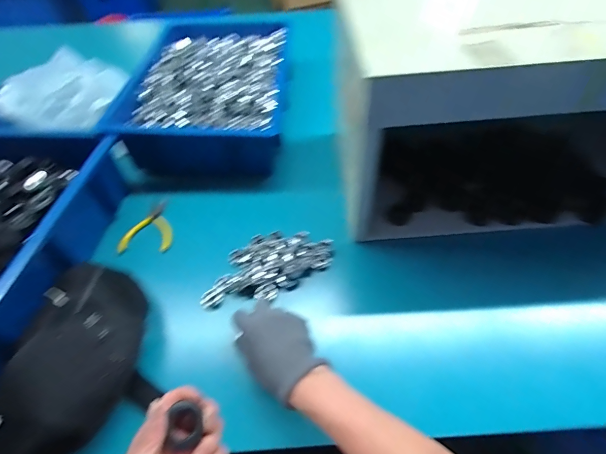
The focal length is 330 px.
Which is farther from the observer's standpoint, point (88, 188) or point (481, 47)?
point (88, 188)

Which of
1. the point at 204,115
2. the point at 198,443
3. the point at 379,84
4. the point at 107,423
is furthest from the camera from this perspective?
the point at 204,115

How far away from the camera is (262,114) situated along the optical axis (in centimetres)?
64.7

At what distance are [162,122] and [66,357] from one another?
43.8 cm

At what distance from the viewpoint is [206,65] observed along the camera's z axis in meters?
0.703

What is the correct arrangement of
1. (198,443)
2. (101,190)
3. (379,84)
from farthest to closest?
(101,190)
(379,84)
(198,443)

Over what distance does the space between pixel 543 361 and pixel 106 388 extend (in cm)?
54.4

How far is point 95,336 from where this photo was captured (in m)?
0.392

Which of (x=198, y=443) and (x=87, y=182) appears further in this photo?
(x=87, y=182)

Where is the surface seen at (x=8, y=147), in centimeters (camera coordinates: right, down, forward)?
(-51.2, -13.8, 58.2)

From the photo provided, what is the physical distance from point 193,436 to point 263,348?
106mm

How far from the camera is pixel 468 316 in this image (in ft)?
1.664

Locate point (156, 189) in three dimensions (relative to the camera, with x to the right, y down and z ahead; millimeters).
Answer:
(-286, -73, 650)

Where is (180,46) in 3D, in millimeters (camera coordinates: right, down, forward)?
(-286, -421, 780)

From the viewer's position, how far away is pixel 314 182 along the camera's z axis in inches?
26.13

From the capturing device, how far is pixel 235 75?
70.4cm

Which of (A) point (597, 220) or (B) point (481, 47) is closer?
(B) point (481, 47)

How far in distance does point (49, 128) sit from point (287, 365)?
0.683m

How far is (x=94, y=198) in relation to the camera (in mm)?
510

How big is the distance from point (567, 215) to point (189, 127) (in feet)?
2.199

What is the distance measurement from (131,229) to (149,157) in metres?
0.132

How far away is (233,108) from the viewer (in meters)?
0.665

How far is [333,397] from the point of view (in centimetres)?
33.3
